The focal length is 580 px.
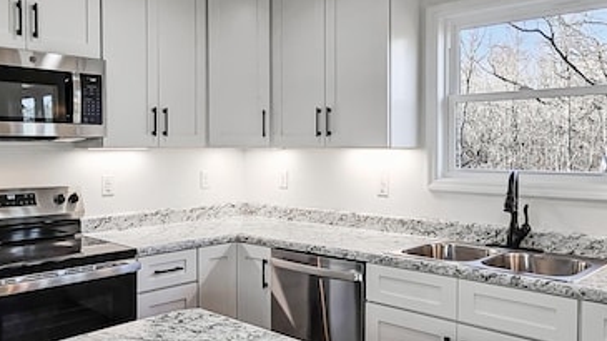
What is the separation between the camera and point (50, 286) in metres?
2.31

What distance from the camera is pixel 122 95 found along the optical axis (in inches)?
115

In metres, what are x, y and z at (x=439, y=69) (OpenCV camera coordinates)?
(0.70, -0.52, 2.99)

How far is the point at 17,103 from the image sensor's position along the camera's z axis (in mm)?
2500

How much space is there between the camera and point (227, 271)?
10.2 feet

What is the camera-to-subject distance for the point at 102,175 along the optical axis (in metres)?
3.16

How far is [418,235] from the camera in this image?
303cm

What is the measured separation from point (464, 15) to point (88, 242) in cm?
218

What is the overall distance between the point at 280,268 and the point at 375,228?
24.9 inches

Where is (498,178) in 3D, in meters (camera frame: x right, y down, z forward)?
(0.95, 0.04, 2.85)

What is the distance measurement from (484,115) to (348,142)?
2.29 ft

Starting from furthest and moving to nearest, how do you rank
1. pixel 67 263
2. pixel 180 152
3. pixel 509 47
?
pixel 180 152, pixel 509 47, pixel 67 263

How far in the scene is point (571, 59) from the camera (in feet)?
8.75

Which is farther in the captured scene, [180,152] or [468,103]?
[180,152]

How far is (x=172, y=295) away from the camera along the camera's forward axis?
284 cm

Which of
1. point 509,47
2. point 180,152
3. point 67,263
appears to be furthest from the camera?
point 180,152

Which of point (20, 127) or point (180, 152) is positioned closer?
point (20, 127)

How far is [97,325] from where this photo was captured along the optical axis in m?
2.49

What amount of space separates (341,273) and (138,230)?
1270mm

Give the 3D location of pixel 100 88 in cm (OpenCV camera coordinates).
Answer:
(-100, -40, 280)

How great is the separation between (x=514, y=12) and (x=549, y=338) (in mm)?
1548

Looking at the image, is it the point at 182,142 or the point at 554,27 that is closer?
the point at 554,27

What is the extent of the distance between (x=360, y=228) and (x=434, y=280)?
95cm
